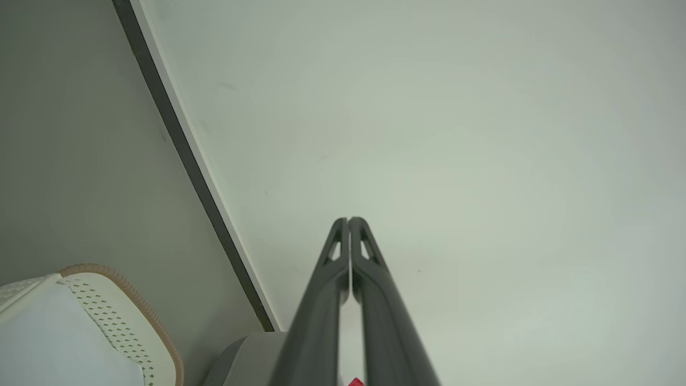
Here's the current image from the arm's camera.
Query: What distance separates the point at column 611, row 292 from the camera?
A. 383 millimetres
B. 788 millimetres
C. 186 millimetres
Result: B
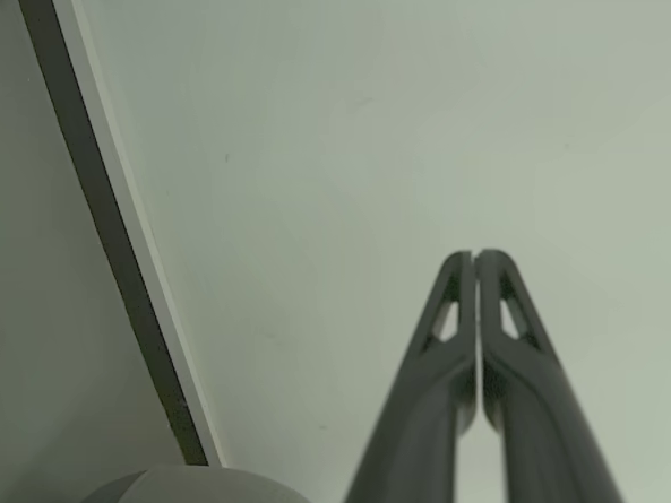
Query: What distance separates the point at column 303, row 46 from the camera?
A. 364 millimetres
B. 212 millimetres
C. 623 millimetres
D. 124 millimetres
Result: C
